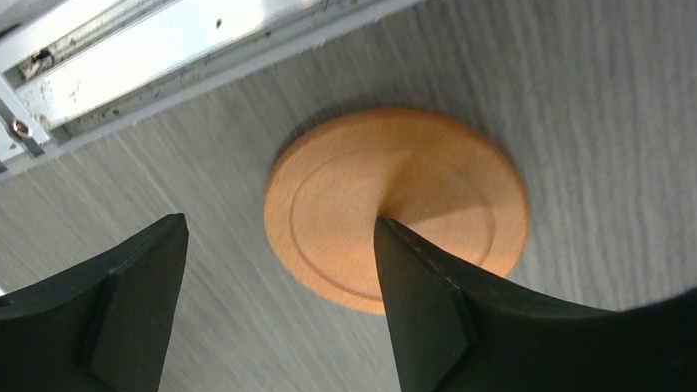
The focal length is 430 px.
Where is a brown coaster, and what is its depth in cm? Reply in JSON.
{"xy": [397, 164], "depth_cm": 13.6}
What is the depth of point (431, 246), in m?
0.111
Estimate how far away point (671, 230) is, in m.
0.135
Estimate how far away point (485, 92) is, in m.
0.125
